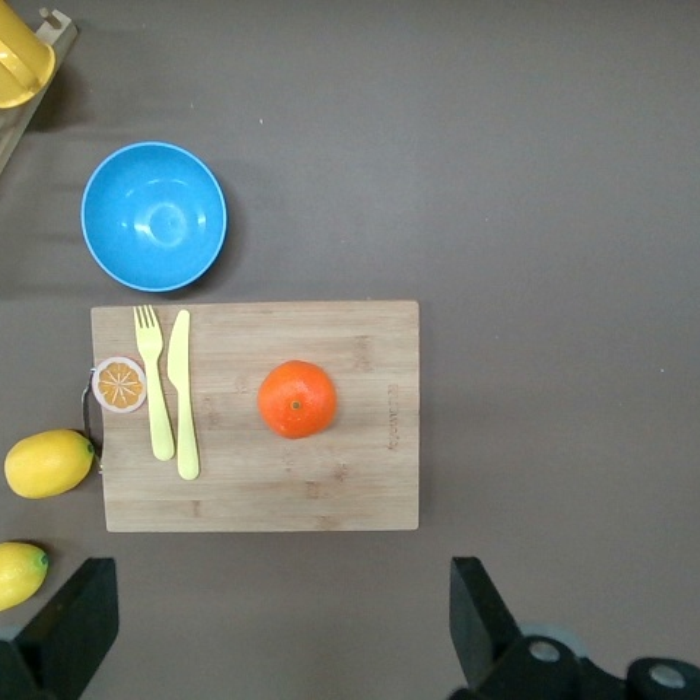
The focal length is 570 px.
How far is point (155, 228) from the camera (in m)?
0.556
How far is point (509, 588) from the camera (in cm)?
60.3
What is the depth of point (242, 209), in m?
0.565
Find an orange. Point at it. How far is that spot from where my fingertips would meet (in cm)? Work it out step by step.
Where the fingertips would meet: pixel (285, 570), depth: about 16.4 cm
Orange: pixel (298, 393), depth: about 51.3 cm
Ahead = object depth - fingertip depth = 51.3 - 16.4 = 34.9 cm
Right of the fingertips: about -1.0 cm
Down from the fingertips: about -2.9 cm
Straight-line distance = sqrt(ahead^2 + right^2 + down^2) = sqrt(34.9^2 + (-1.0)^2 + (-2.9)^2) = 35.0 cm
